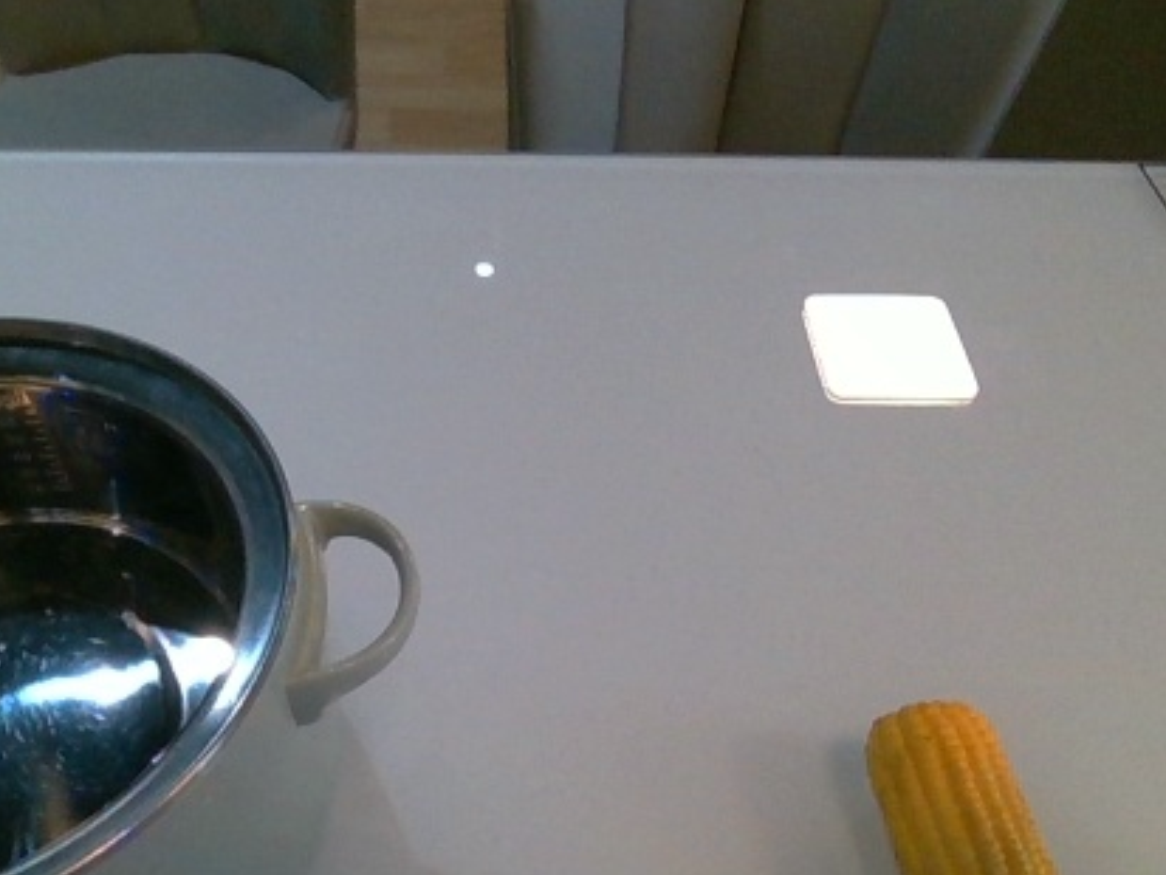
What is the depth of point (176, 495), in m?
0.382
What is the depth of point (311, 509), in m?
0.370
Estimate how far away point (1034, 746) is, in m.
0.427
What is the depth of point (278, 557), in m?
0.346
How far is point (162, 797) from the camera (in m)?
0.290
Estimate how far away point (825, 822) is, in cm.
44.4
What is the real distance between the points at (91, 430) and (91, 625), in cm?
8.3
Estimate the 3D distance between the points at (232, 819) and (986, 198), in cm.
80.4
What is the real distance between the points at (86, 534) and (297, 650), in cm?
17.1
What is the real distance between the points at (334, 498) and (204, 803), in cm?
11.7
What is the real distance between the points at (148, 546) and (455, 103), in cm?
176.7
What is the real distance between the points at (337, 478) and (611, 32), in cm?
89.3
